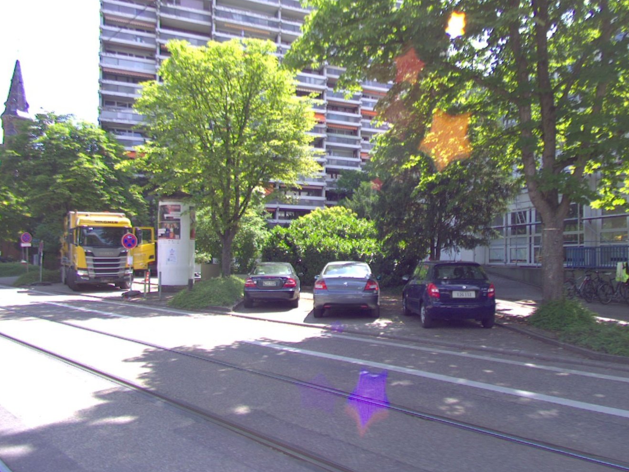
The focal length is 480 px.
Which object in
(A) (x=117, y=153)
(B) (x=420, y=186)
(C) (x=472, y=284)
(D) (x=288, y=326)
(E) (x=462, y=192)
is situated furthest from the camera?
(A) (x=117, y=153)

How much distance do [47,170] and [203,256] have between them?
36.1 ft

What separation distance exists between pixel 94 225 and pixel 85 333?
1402 cm

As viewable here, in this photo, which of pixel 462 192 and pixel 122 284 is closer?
pixel 462 192

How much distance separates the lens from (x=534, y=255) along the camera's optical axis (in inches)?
914

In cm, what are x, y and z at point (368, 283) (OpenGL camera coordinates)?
(138, -117, -1194)

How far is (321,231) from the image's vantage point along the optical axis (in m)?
25.5

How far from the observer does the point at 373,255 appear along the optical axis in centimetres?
2029

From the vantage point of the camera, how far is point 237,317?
13.6 m

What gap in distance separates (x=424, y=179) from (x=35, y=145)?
83.5ft

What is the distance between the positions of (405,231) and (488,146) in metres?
4.70

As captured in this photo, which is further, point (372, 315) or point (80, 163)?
point (80, 163)

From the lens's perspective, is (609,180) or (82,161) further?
(82,161)

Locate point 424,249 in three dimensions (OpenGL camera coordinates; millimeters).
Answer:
(4035, -458, -17066)

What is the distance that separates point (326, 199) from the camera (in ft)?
201

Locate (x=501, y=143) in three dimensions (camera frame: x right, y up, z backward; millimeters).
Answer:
(5371, 2573, -13371)

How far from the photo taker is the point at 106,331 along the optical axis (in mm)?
10869

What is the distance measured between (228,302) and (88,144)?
22.1 m

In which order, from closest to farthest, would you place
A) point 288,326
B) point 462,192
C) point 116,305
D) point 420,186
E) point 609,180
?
point 288,326
point 609,180
point 462,192
point 420,186
point 116,305

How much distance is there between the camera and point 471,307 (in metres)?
9.90

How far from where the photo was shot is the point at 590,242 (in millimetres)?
24443

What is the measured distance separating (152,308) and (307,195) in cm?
4093

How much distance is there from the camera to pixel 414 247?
57.2 ft
